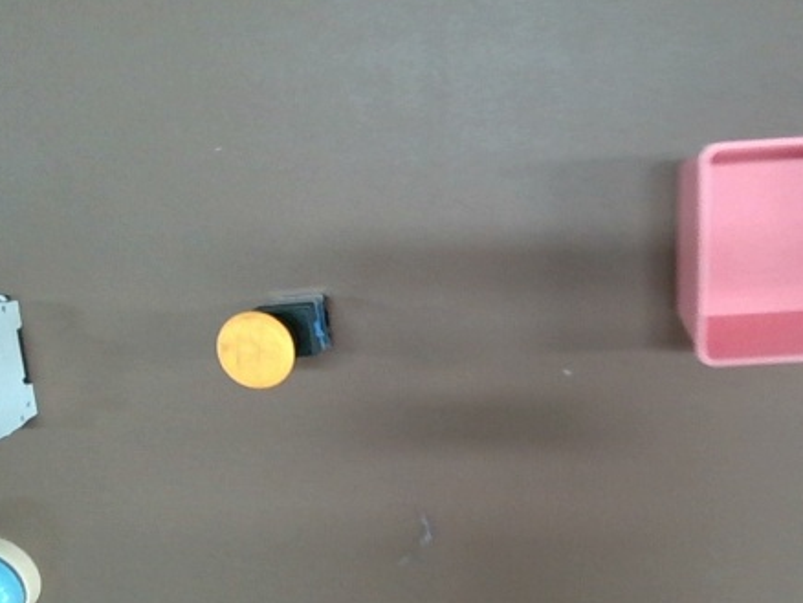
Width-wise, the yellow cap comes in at 4 centimetres.
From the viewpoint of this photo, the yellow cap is 35 centimetres away.
